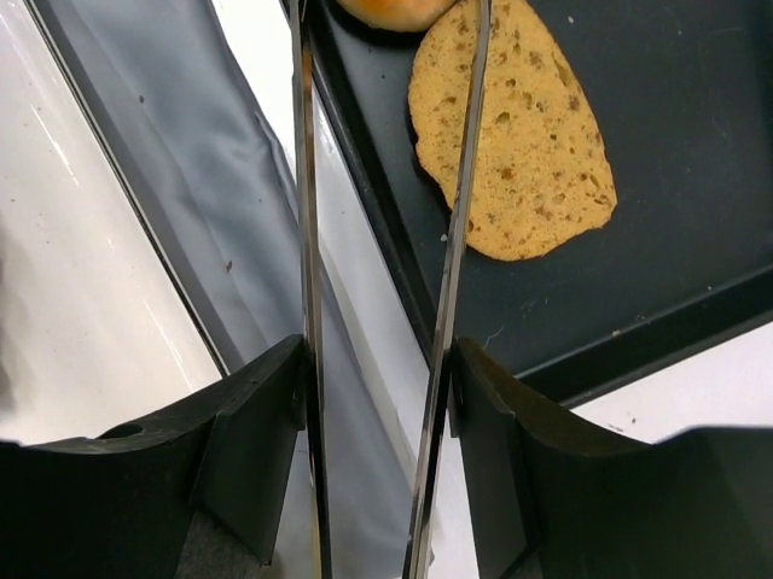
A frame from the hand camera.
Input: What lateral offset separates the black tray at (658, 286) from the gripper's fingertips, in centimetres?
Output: right by 14.8
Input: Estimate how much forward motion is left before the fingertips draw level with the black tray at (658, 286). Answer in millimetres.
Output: 85
